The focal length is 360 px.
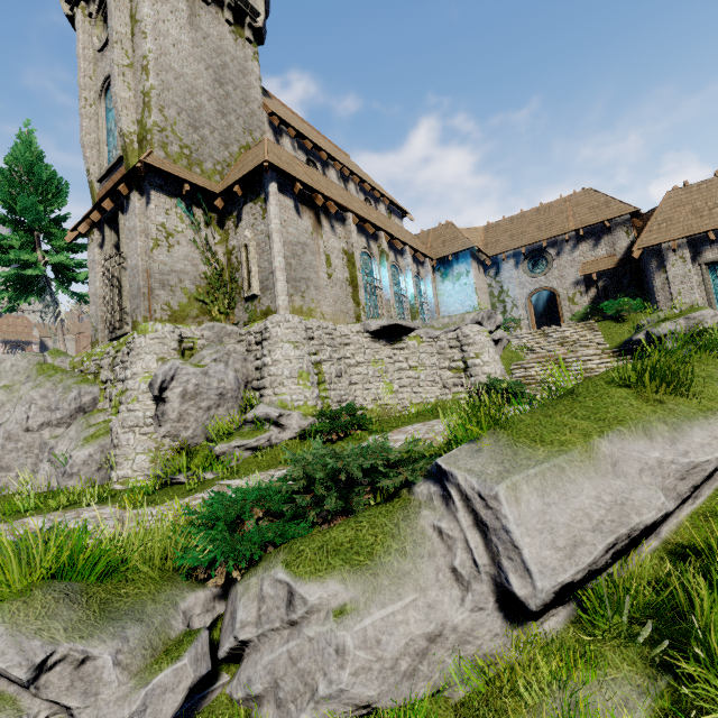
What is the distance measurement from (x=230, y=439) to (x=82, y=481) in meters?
4.91

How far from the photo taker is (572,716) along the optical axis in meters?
3.38

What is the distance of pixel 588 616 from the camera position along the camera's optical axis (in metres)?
4.16

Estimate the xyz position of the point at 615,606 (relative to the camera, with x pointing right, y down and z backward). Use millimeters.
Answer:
(2940, 2837, -4117)

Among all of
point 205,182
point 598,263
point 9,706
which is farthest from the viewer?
point 598,263

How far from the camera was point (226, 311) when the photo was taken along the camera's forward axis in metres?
14.9

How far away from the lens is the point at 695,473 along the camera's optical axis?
4148 mm

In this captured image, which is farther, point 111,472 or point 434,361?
point 434,361

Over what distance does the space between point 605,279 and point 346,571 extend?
25.1 metres

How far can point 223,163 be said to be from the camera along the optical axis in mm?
16078

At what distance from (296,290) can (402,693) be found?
1260 cm

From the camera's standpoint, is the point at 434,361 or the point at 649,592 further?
the point at 434,361

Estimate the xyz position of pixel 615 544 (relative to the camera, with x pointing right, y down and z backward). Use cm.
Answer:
(266, 193, -373)

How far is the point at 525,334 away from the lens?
70.0ft

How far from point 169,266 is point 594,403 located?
544 inches

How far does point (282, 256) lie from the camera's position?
1360cm

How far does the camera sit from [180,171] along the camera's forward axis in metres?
14.0

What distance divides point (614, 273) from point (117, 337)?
88.5 feet

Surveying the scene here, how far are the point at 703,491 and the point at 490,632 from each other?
3.90 metres

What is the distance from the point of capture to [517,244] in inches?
991

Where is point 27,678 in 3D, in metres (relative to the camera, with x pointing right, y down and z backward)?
(-2.62, 2.52, -2.84)

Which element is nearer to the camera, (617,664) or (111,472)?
(617,664)

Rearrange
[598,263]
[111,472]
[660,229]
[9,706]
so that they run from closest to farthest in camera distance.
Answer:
[9,706]
[111,472]
[660,229]
[598,263]
